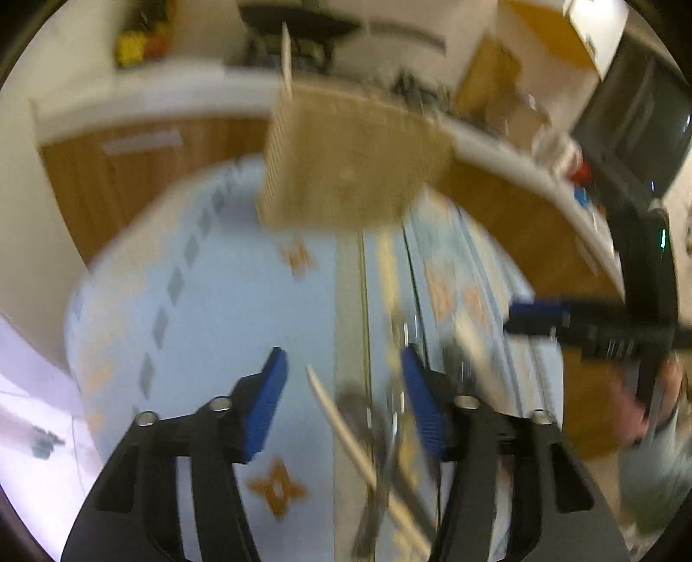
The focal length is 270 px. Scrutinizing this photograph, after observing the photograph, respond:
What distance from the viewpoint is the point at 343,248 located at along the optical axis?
11.31 inches

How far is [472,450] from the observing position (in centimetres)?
5.4

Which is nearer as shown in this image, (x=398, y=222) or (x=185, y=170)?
(x=398, y=222)

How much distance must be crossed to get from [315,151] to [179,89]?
0.864 ft

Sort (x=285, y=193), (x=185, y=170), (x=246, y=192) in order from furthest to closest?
(x=185, y=170), (x=246, y=192), (x=285, y=193)

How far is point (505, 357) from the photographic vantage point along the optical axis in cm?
27.7

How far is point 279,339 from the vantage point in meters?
0.204

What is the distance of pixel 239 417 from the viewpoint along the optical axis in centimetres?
7.0

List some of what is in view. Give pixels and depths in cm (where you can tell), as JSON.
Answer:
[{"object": "white counter", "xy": [143, 100]}, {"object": "dark appliance", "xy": [632, 126]}, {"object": "tan perforated utensil holder", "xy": [350, 160], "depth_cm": 21.8}, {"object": "light blue patterned cloth", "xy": [208, 303], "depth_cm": 19.9}, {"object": "loose chopstick", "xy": [342, 428], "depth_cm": 17.7}]

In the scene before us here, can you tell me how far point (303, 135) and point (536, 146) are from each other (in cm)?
116.4

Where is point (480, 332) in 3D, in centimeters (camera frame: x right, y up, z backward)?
(16.3, -5.5, -28.7)

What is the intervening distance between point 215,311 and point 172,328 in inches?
1.56

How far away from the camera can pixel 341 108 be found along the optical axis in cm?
16.8

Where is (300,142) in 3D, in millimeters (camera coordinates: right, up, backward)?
(-36, 115, -188)

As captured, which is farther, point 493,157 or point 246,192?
point 493,157

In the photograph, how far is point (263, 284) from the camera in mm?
229

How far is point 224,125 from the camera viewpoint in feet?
1.048

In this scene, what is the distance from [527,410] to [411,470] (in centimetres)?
18.0
